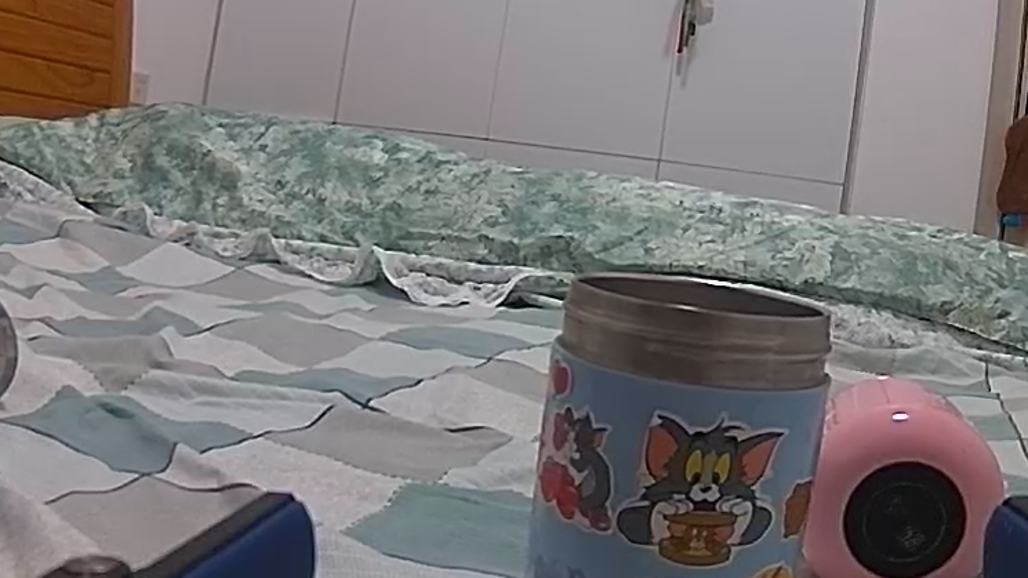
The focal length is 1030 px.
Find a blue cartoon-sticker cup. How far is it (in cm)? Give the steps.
Position in the image: (679, 494)
Edges: (537, 464), (807, 505)
Apparent size = √((807 - 537)² + (505 - 464)²) = 273 px
Real size ≈ 7.8 cm
Distance = focal length · real size / apparent size = 1030 · 7.8 / 273 = 29.4 cm
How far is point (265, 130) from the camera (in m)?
1.475
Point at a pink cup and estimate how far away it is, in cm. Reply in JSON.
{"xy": [903, 494], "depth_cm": 36.5}
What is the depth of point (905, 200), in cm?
231.2
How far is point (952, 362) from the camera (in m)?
1.039
